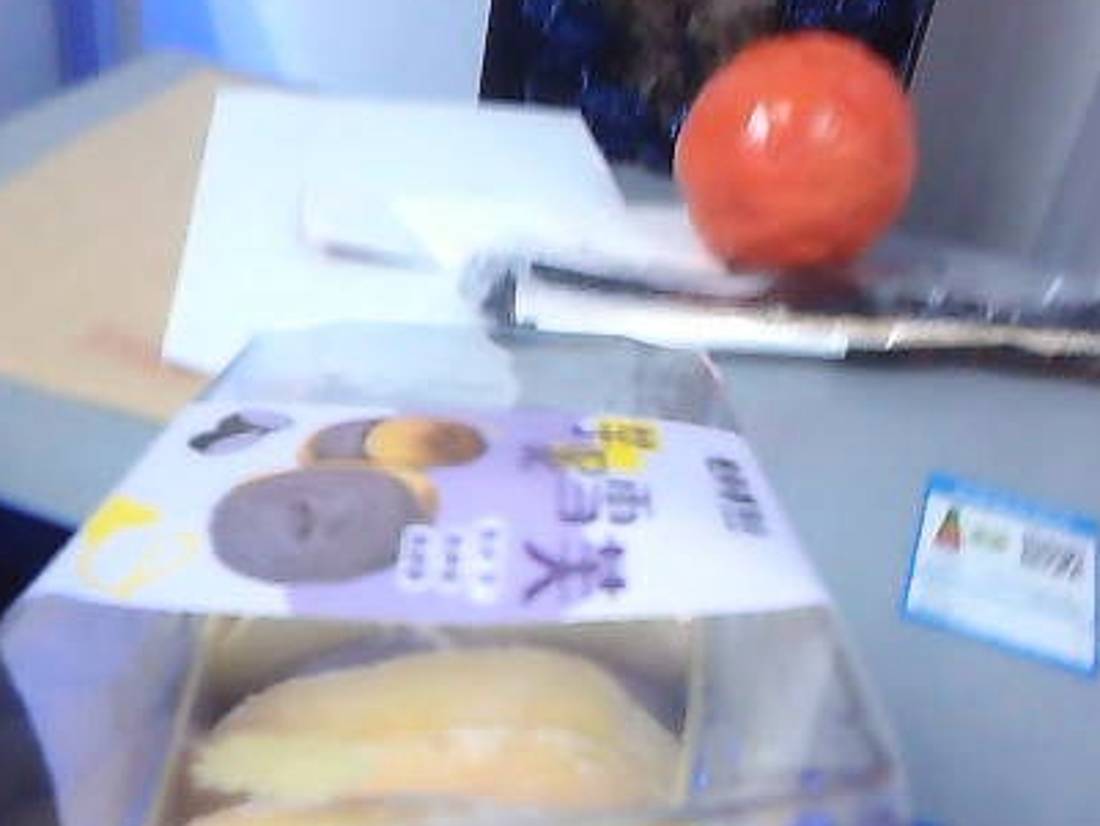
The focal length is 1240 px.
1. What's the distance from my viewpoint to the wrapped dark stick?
15.1 inches
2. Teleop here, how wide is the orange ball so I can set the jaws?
3.0 inches
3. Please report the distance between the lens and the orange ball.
15.2 inches
